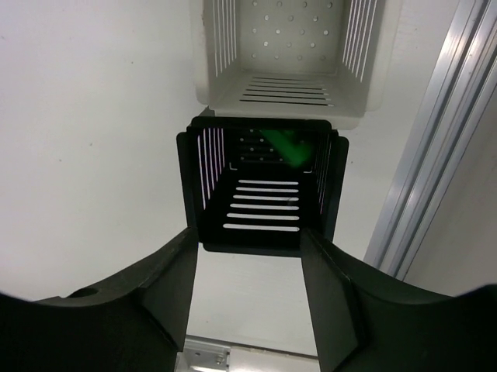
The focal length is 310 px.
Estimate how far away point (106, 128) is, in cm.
27.4
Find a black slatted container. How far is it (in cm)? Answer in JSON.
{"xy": [251, 201], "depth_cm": 23.1}
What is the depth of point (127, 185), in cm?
30.2
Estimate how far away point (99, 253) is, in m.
0.351
